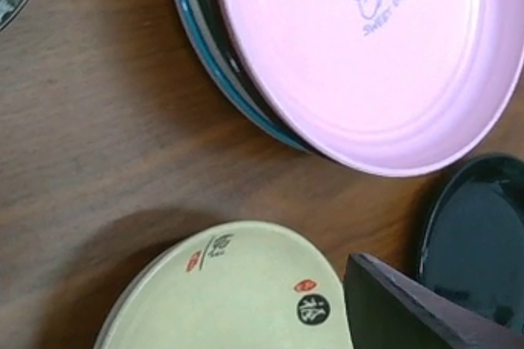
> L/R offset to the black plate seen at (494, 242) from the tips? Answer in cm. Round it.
20 cm to the right, more or less.
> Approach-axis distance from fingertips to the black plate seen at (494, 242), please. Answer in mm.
About 142 mm.
